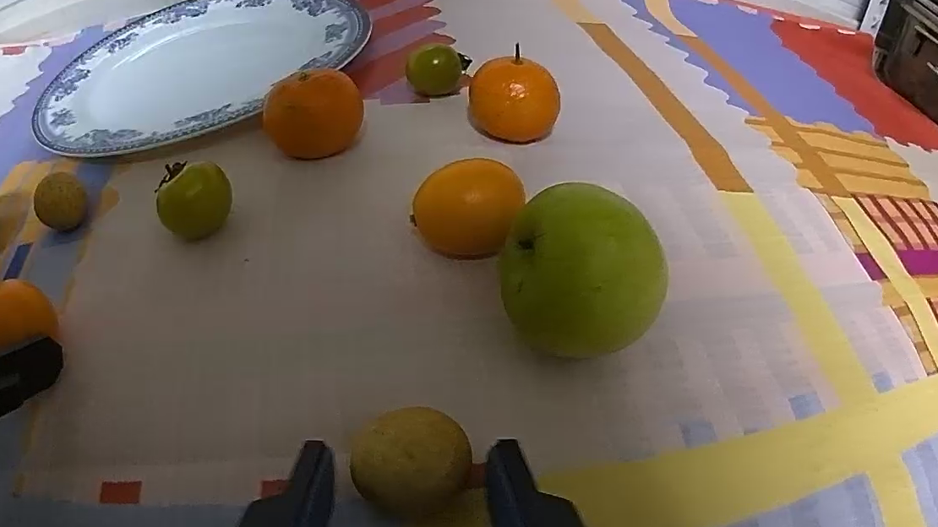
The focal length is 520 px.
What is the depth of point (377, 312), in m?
0.161
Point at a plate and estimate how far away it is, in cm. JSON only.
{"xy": [198, 66], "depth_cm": 27.1}
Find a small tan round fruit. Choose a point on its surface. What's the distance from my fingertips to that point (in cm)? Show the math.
Where the fingertips would meet: pixel (414, 457), depth: about 12.9 cm
Small tan round fruit: pixel (413, 459), depth: about 11.0 cm
Ahead = object depth - fingertip depth = 11.0 - 12.9 = -1.9 cm
Right of the fingertips: about 0.0 cm
Down from the fingertips: about -0.5 cm
Straight-line distance = sqrt(ahead^2 + right^2 + down^2) = sqrt((-1.9)^2 + 0.0^2 + (-0.5)^2) = 2.0 cm
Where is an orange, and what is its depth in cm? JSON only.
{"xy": [315, 108], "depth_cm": 18.8}
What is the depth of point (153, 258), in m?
0.177
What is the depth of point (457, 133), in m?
0.220
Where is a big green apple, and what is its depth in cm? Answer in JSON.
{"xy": [582, 261], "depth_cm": 12.1}
